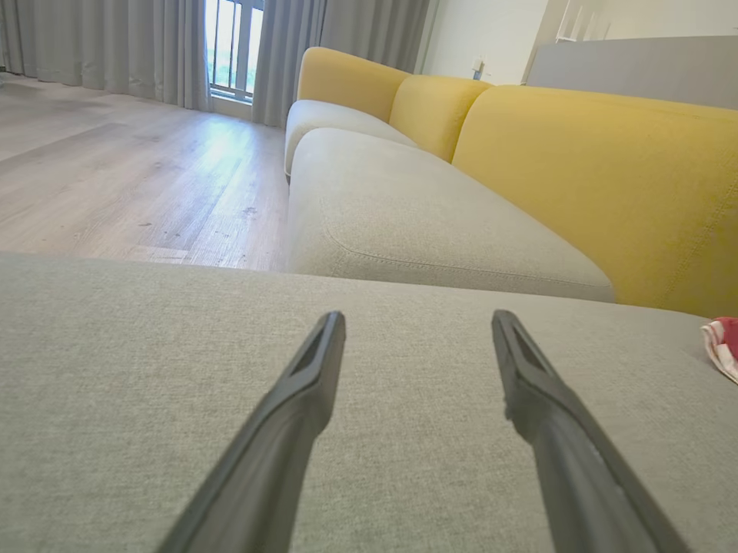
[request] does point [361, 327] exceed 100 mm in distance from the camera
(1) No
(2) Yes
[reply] 2
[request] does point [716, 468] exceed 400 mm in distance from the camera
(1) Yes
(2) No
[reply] 2
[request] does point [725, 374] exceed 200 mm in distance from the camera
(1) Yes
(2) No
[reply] 1
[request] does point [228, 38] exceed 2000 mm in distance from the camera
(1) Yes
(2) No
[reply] 1
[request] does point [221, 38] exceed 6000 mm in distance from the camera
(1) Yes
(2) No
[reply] 2
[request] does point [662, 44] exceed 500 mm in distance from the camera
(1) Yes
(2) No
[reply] 1
